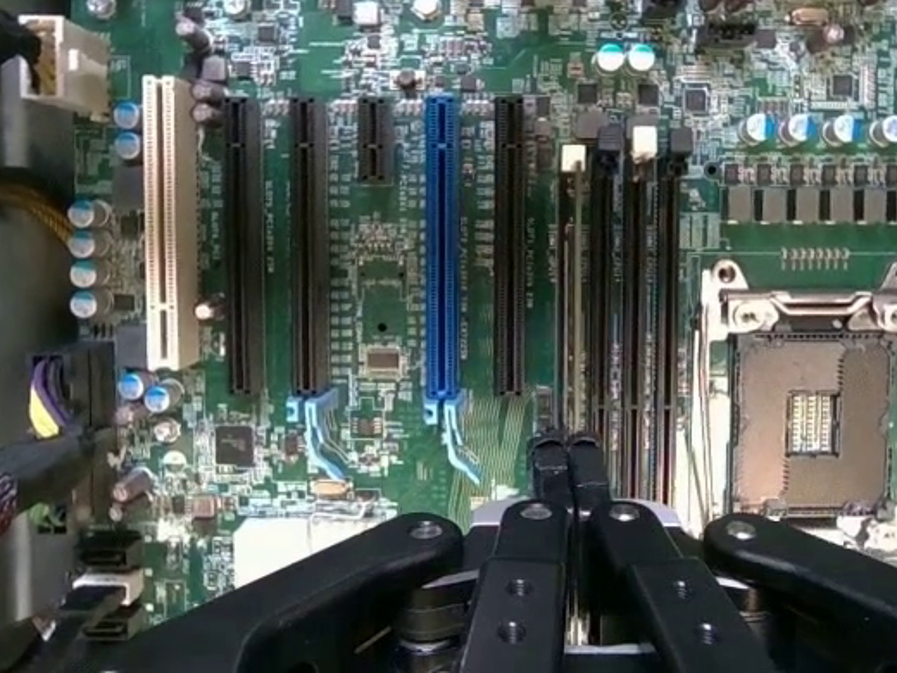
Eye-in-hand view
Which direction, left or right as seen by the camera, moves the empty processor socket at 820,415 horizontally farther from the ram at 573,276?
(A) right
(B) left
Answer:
(A)
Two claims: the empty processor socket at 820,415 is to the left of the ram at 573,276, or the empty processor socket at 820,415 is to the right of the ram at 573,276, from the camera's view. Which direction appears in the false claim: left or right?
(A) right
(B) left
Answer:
(B)
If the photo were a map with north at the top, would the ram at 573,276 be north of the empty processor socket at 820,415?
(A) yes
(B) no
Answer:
(A)
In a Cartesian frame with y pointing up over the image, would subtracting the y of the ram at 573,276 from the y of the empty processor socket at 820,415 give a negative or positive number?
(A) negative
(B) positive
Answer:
(A)
